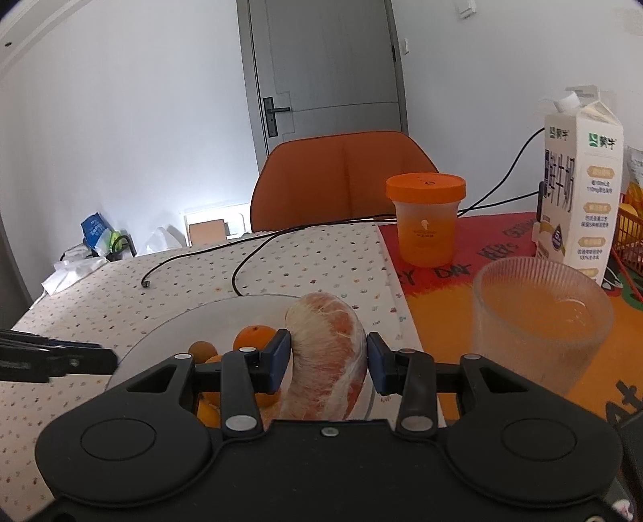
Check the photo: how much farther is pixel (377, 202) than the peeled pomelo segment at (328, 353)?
60.8 cm.
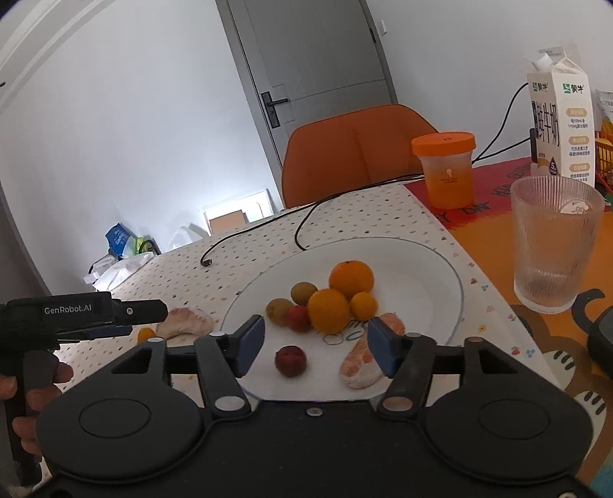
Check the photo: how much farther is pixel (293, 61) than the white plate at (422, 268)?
117.4 cm.
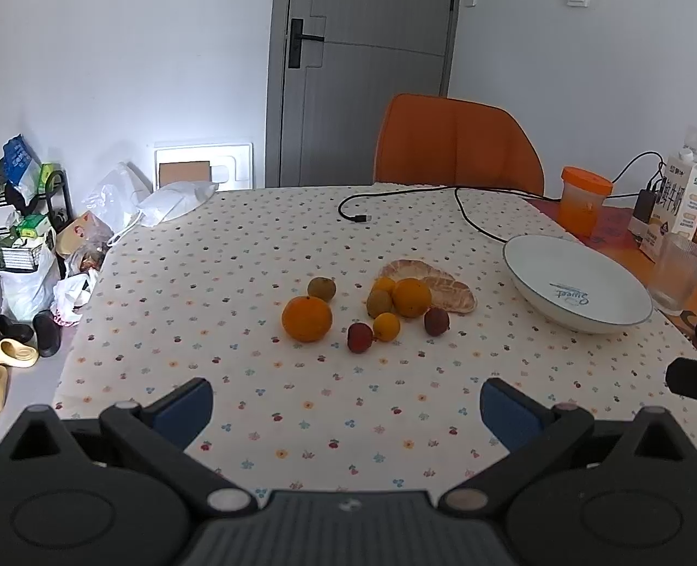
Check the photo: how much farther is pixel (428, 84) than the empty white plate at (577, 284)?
133.8 cm.
